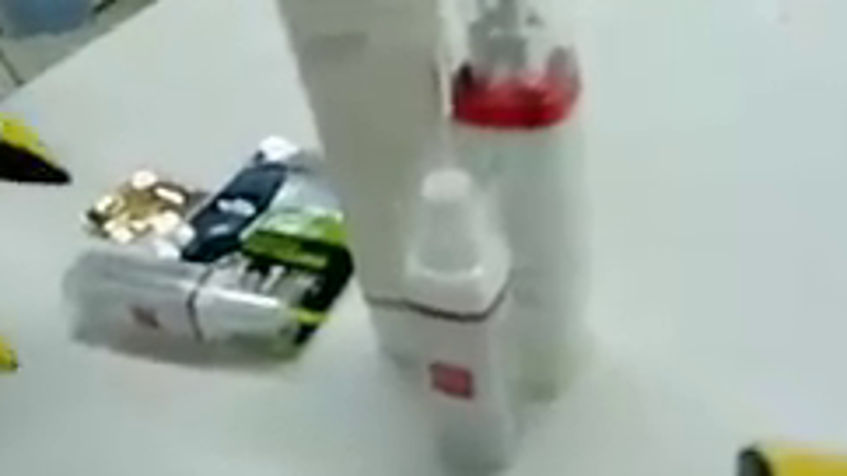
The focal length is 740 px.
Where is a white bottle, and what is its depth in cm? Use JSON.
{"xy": [460, 264], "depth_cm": 19.8}
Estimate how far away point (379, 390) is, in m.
0.29
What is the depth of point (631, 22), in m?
0.53
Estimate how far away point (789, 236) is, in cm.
29.5
